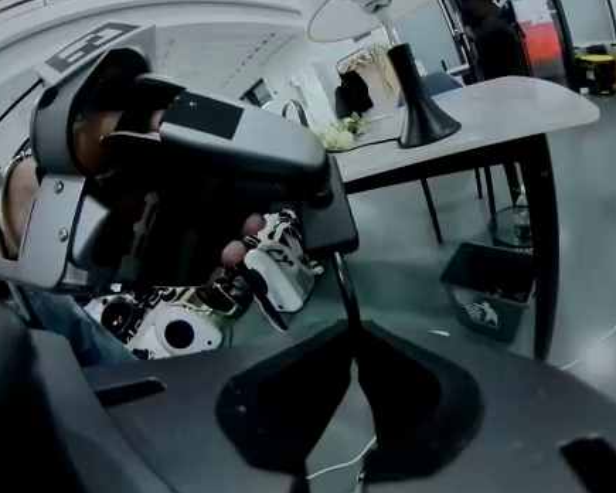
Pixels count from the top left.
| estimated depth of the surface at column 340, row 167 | 0.345 m |
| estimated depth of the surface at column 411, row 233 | 1.200 m |
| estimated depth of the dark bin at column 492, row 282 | 0.568 m |
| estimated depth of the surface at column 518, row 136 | 0.138 m |
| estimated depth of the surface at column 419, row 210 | 1.312 m |
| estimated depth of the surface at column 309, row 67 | 2.694 m |
